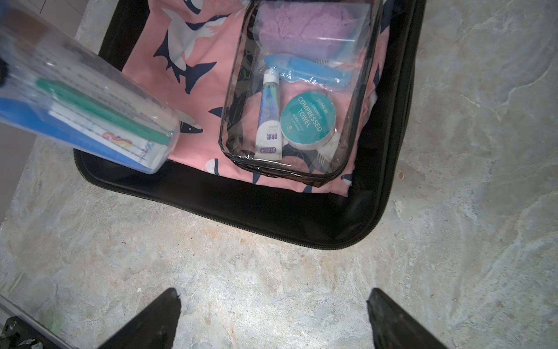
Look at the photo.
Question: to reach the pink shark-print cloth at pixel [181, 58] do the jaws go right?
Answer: no

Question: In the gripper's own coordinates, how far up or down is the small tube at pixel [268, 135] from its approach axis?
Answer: 34 mm up

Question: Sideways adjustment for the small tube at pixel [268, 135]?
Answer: 2 mm right

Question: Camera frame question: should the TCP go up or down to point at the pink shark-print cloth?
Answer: up

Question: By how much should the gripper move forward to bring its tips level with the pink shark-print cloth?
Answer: around 260 mm

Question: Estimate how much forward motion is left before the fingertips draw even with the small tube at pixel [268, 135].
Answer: around 176 mm

